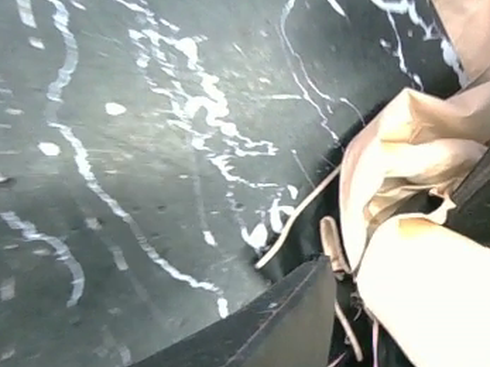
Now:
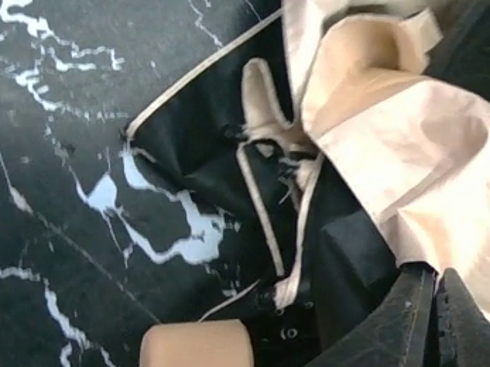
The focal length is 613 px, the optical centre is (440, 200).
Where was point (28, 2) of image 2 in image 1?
[226, 114]
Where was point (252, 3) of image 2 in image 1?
[358, 111]
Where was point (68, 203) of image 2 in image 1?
[237, 242]
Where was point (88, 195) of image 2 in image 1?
[249, 237]
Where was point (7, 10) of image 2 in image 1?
[213, 119]
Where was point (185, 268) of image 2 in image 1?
hidden
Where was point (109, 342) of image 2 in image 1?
hidden
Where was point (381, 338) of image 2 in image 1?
on the gripper
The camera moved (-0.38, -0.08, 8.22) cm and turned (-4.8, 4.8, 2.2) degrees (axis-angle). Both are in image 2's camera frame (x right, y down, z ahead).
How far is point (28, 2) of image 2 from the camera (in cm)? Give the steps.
In image 1: (226, 114)
Lens distortion: too large to triangulate
Estimated depth: about 15.7 cm
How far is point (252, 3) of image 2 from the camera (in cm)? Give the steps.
In image 1: (358, 111)
Lens distortion: small
Corrected for the turn = (358, 111) rotated by (4.8, -4.8, -2.2) degrees = (299, 60)
Parallax in y = 60 - 3 = 57 px
Pixels from centre = 60 - 200 = -140 px
Depth = (focal length * move down - pixels from centre * move ahead) / parallax = (613 * (-0.08) - (-140) * 8.22) / 57 = (-49.04 - (-1150.8)) / 57 = 1101.76 / 57 = 19.3 cm
